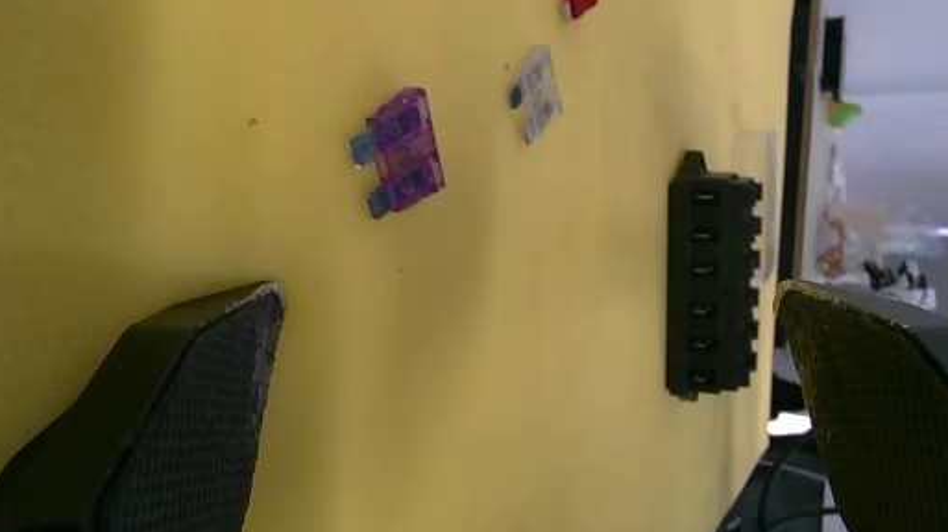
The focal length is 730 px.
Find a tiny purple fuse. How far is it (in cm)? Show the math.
Position in the image: (398, 141)
Endpoints: (383, 106), (415, 202)
Size in pixels = sqrt((415 - 383)^2 + (202 - 106)^2) = 101 px
Actual size: about 1.7 cm
Depth = focal length * actual size / size in pixels = 730 * 1.7 / 101 = 12.3 cm
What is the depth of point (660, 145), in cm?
27.9
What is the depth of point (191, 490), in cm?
6.9
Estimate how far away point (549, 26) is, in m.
0.181
